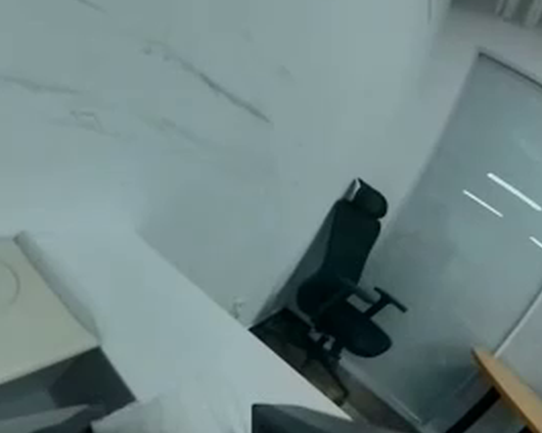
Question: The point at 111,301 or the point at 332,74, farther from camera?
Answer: point at 332,74

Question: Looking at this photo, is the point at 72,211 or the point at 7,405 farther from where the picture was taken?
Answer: point at 72,211

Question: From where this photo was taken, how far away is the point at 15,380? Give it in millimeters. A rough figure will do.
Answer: 114

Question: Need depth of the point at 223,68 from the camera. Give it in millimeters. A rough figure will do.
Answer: 488

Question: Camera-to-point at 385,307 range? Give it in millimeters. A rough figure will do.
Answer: 1996

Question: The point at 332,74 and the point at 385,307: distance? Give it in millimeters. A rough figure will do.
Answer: 1608

